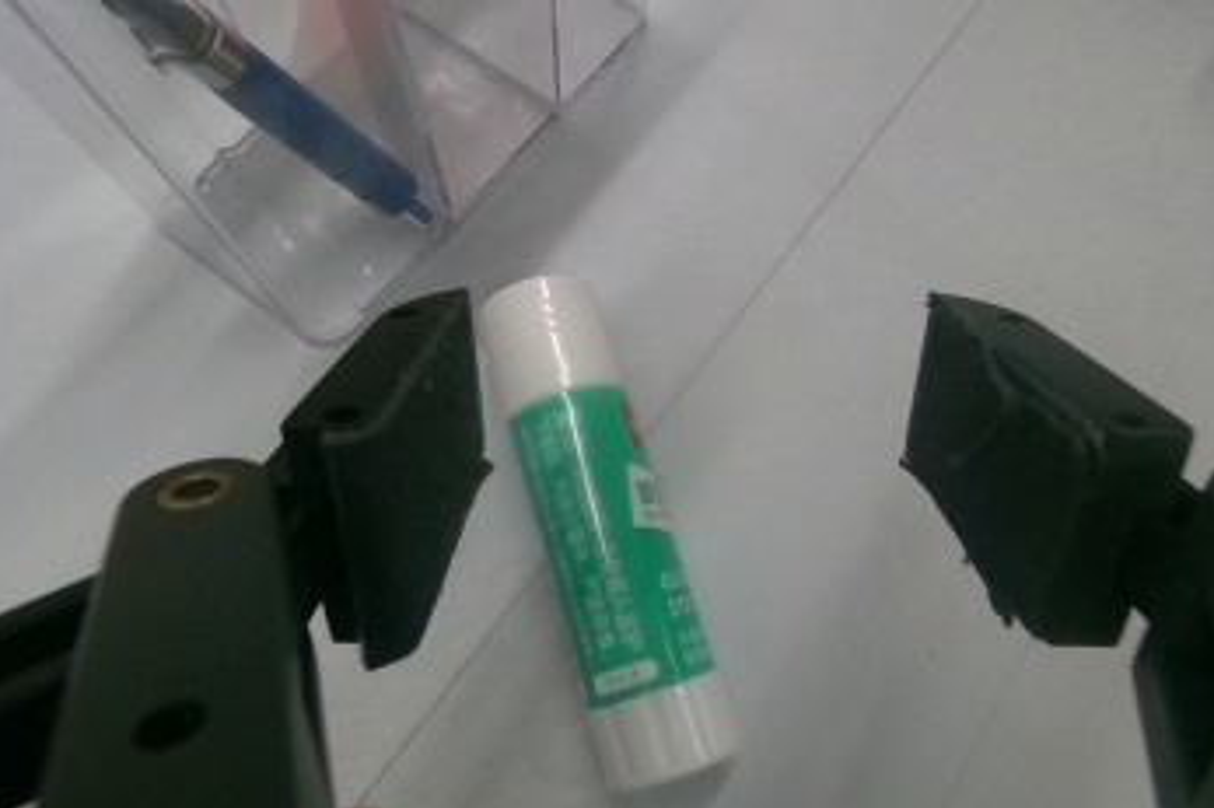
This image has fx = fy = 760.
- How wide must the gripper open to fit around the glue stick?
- The glue stick: about 0.023 metres.
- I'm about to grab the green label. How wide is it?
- 0.022 metres wide.
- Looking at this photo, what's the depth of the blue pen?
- I'd say 0.121 metres.
